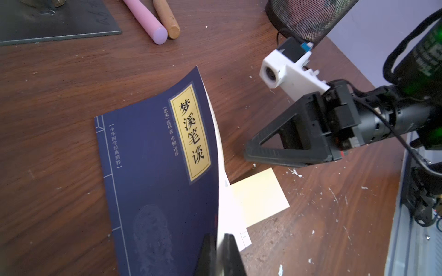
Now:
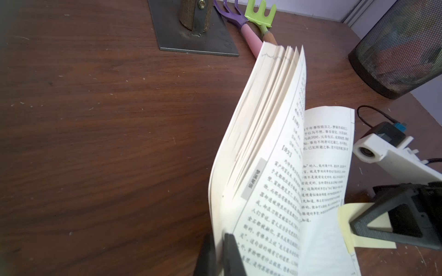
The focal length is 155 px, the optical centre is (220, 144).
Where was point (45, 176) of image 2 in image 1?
out of view
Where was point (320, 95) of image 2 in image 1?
[234, 61]
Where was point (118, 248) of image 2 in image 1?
out of view
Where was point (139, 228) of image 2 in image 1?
out of view
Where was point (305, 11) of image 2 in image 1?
out of view
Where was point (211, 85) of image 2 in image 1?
[84, 82]
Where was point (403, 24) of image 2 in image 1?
out of view
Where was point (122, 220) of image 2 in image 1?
out of view
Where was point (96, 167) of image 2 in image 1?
out of view
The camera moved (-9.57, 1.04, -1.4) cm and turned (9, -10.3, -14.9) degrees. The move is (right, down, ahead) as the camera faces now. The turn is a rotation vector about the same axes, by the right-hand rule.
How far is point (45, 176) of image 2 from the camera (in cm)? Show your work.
Match in image 1: out of view, so can't triangulate
Depth ~ 13.7 cm
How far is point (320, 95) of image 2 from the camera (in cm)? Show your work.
Match in image 1: (234, 61)
Lens distortion: small, but non-square pixels can throw off triangulation
Depth ~ 32.2 cm
